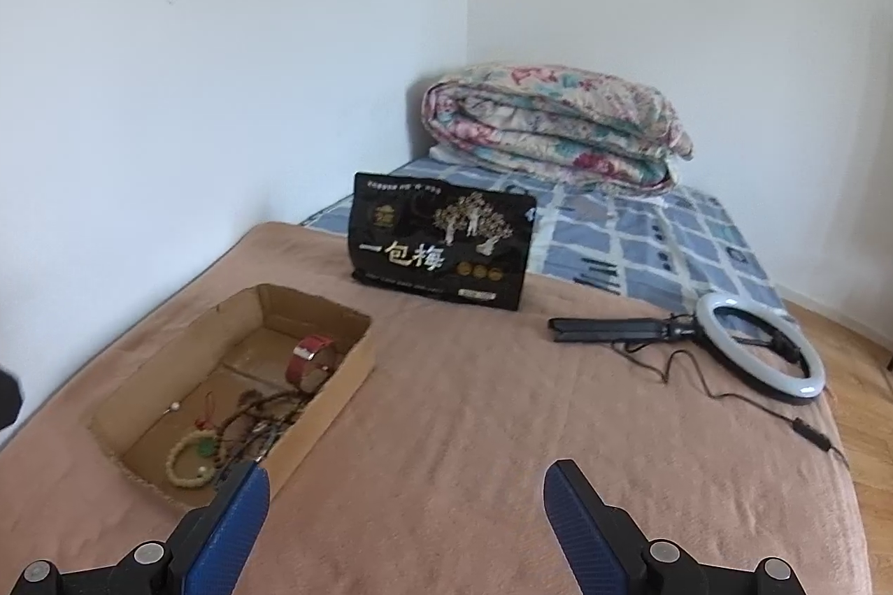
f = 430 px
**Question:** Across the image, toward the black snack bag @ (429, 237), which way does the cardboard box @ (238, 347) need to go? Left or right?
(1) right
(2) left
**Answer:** 1

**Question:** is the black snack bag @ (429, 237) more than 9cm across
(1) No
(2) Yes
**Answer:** 2

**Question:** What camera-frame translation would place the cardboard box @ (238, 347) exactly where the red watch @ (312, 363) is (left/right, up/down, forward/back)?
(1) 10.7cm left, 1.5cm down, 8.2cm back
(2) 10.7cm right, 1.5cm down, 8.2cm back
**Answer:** 2

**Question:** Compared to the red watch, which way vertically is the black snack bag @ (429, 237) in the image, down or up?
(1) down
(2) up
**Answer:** 2

